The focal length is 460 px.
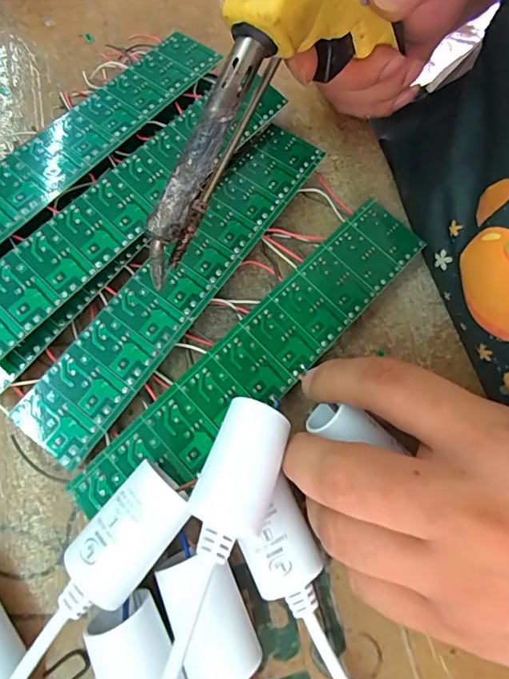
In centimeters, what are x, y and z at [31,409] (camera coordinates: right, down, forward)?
(-9.8, 2.9, 20.5)

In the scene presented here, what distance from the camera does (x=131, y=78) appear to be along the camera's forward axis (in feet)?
0.763

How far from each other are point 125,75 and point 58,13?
0.104 meters

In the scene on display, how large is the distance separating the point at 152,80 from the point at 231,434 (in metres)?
0.193

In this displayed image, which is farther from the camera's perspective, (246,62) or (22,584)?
(22,584)

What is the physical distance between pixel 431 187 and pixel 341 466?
0.158 metres

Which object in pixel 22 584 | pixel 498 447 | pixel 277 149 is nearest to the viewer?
pixel 498 447

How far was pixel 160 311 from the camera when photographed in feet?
0.721

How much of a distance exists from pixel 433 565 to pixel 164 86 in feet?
0.795

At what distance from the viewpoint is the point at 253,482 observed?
0.175 meters

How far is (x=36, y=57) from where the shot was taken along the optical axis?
264mm

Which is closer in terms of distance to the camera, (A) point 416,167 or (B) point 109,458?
(B) point 109,458

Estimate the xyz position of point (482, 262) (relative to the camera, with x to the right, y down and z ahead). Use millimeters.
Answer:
(102, -36, 207)

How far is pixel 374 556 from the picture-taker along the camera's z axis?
0.165 meters

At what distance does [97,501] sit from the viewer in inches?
7.95

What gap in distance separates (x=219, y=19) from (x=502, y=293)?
0.831 feet

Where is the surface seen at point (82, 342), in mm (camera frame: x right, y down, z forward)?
(-81, 0, 214)

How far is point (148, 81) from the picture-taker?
0.232 metres

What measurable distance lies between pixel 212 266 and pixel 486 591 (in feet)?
0.523

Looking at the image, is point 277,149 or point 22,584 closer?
point 22,584

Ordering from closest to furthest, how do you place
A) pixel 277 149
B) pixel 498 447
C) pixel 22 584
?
pixel 498 447 → pixel 22 584 → pixel 277 149

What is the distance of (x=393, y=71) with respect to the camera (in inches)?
8.80

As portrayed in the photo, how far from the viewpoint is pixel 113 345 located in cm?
21.5
